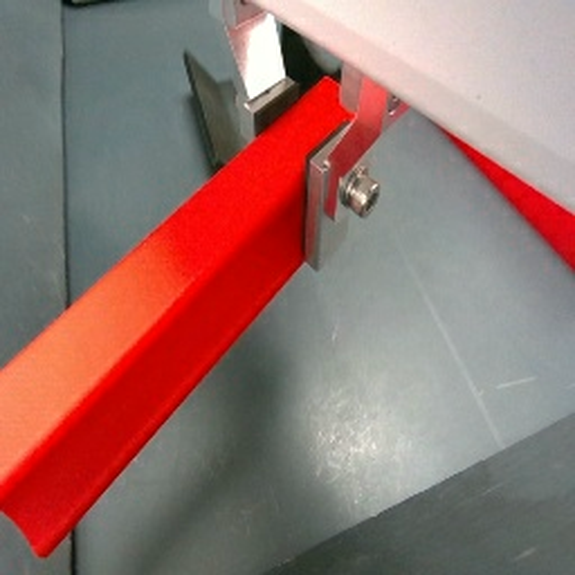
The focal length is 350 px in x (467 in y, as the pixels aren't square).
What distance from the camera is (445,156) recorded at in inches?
12.99

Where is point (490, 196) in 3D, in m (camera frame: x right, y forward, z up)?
(0.187, 0.310, 0.061)

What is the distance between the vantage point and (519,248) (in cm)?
28.6

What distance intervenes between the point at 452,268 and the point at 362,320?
84mm

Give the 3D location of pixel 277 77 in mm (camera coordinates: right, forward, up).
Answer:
(-1, 144, 65)

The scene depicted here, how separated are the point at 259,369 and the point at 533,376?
188 millimetres

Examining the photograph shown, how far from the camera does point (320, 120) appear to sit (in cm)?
14.4

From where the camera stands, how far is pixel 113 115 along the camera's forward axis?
1.128ft

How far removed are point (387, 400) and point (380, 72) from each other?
18.6 cm

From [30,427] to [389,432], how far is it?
19.0 cm

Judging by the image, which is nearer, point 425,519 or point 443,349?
point 425,519

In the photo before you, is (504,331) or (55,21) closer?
(504,331)

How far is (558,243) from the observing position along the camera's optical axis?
0.280 meters

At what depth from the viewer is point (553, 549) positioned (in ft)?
0.499

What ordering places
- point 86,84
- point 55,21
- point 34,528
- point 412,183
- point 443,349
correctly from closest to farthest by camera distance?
point 34,528, point 443,349, point 412,183, point 86,84, point 55,21

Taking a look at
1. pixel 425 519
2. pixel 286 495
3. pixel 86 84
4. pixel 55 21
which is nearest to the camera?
pixel 425 519

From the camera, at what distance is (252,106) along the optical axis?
13.8 cm

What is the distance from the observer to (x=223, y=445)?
215mm

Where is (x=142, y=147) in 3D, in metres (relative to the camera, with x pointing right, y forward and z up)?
(-0.129, 0.326, 0.098)

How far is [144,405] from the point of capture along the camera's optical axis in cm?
11.5

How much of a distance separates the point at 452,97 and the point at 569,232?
11.14 inches

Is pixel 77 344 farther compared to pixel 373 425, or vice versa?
pixel 373 425

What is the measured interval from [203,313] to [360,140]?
0.070 meters
